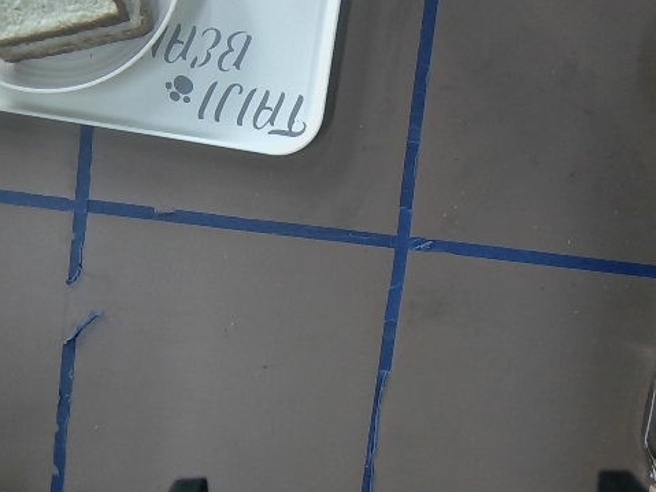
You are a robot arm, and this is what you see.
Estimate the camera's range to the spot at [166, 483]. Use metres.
0.500

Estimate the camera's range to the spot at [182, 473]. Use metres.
0.499

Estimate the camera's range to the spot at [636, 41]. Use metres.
0.469

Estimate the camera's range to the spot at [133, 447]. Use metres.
0.497

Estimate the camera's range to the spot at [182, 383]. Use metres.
0.493

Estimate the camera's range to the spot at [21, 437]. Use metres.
0.498

